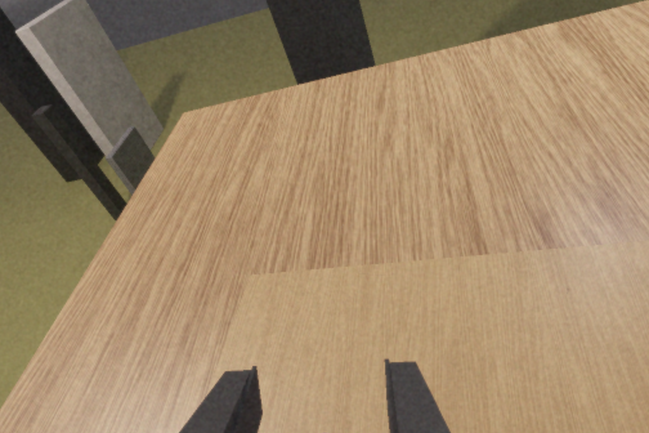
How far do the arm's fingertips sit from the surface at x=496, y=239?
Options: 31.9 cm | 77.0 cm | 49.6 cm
31.9 cm
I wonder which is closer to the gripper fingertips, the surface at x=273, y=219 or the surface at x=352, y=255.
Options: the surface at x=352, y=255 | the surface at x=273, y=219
the surface at x=352, y=255
